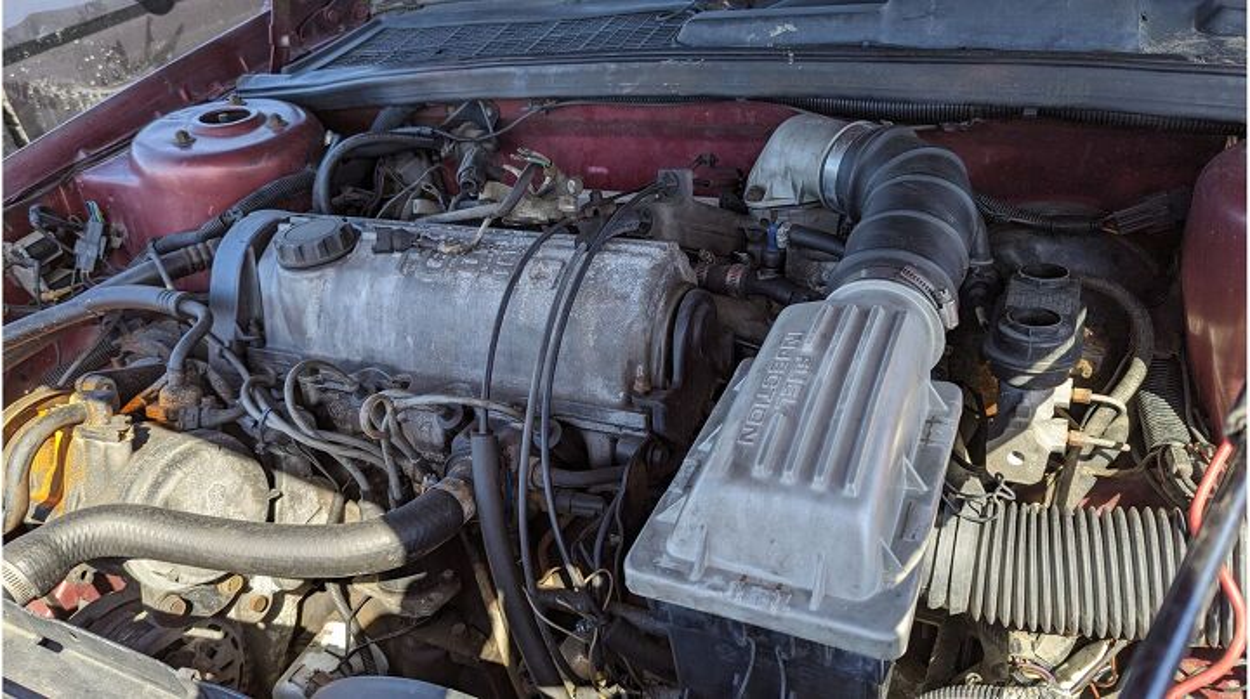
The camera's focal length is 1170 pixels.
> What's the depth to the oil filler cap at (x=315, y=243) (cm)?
90 cm
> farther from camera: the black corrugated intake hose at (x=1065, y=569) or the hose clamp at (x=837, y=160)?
The hose clamp
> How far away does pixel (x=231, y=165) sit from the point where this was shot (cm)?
109 cm
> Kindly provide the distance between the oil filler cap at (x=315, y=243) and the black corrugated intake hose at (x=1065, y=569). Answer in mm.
583 mm
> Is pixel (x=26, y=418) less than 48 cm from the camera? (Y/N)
N
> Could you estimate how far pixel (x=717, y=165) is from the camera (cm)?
102 cm
